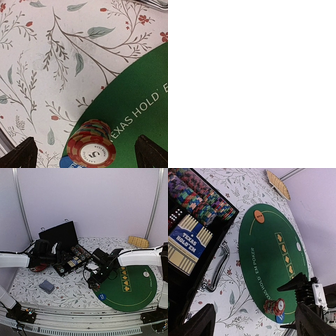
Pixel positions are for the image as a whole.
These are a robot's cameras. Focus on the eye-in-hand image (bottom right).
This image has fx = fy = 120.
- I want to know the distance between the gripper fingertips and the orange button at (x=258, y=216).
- 34.4 centimetres
